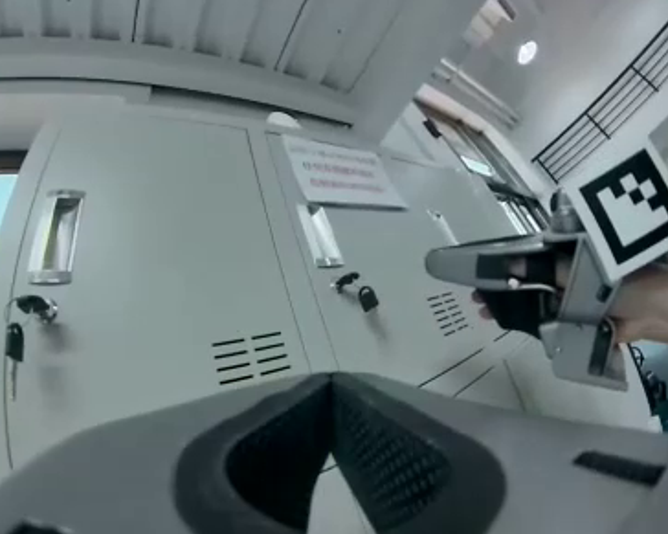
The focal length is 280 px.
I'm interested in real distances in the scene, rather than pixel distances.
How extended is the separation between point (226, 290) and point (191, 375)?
0.083 m

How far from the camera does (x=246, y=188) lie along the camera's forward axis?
327 millimetres

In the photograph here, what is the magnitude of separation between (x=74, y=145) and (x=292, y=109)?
127.1cm

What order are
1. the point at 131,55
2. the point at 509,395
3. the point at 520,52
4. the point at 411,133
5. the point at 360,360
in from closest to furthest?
1. the point at 360,360
2. the point at 509,395
3. the point at 131,55
4. the point at 411,133
5. the point at 520,52

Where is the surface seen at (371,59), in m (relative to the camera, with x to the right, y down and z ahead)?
(0.222, -1.168, 1.310)

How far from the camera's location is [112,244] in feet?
0.700

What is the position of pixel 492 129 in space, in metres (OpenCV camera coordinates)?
(2.346, -1.976, 3.445)

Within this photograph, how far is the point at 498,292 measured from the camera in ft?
0.716

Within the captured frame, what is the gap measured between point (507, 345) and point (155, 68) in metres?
1.465

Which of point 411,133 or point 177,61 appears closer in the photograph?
point 177,61

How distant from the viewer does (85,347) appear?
0.167 m

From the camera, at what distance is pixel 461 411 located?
0.251ft

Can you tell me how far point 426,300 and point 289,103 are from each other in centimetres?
127.7

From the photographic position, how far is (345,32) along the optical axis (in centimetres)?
114.6

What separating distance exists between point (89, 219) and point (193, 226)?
0.106m

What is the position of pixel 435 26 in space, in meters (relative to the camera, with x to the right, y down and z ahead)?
(0.497, -1.130, 0.995)

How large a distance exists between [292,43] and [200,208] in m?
1.356

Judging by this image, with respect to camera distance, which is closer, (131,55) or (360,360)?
(360,360)

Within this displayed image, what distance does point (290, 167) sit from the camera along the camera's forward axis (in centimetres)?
38.6

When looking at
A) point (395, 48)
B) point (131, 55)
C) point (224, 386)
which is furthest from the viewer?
point (395, 48)

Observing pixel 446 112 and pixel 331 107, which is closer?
pixel 331 107

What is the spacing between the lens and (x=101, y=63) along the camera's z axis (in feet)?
2.369

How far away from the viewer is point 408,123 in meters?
2.079
